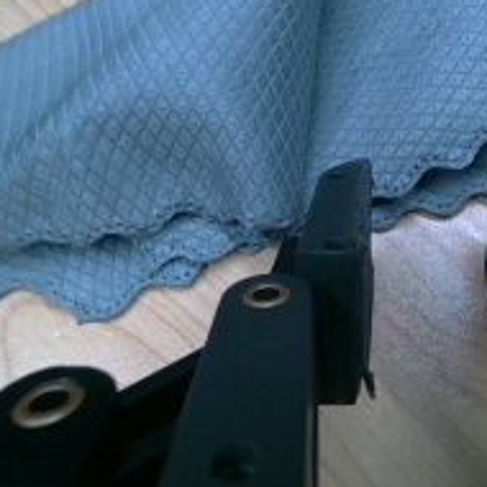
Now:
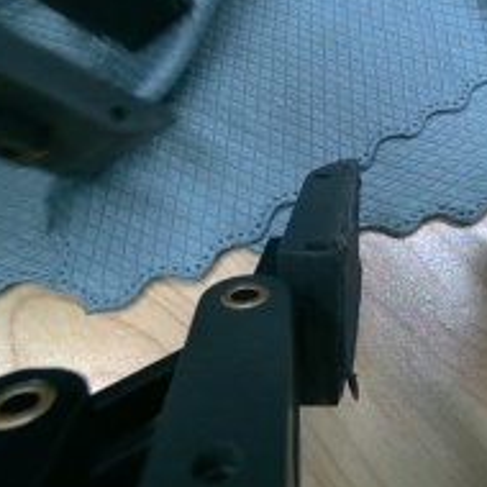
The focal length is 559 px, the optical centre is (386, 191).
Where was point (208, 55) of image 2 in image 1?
moved
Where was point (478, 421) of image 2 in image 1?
[460, 410]
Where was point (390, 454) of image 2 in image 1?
[374, 445]
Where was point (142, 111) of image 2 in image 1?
moved
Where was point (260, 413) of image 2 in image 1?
on the gripper
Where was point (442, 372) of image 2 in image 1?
[424, 363]
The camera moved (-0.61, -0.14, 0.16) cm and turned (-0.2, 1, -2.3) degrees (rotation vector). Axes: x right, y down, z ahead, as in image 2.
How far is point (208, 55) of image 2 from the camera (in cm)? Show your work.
In image 1: it moved, so can't triangulate
Depth ≈ 13.4 cm
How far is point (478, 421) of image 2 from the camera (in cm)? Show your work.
In image 1: (460, 410)
Lens distortion: small
Without the rotation = (460, 410) rotated by (0.2, -1, 2.3) degrees = (441, 410)
Disparity in x = 441 − 478 = -37 px
Pixels from centre = 441 − 386 = 55 px
Depth = (focal length × move right − pixels from centre × move ahead) ÷ disparity = (559 × (-0.61) − 55 × 0.16) ÷ (-37) = (-340.99 − 8.8) ÷ (-37) = -349.79 ÷ (-37) = 9.5 cm
